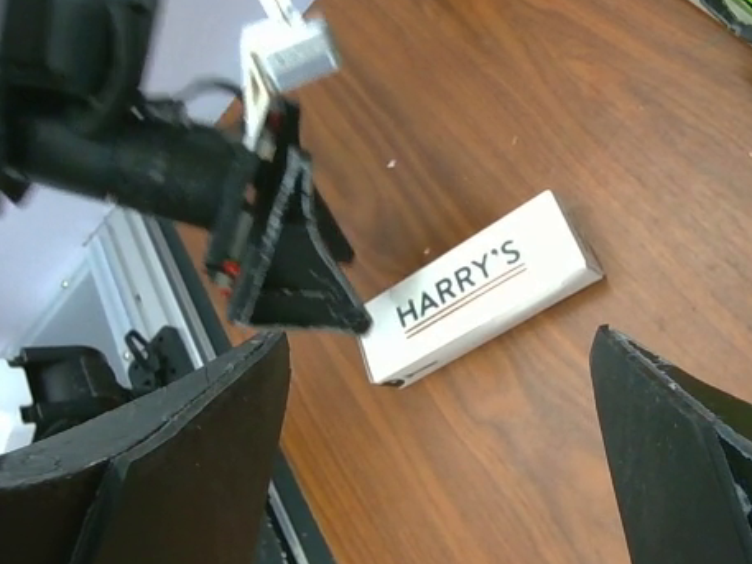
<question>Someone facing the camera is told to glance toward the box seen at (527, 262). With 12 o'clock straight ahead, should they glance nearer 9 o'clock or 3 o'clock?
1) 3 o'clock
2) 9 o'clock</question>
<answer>2</answer>
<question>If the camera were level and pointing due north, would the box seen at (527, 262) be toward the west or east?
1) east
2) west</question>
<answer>1</answer>
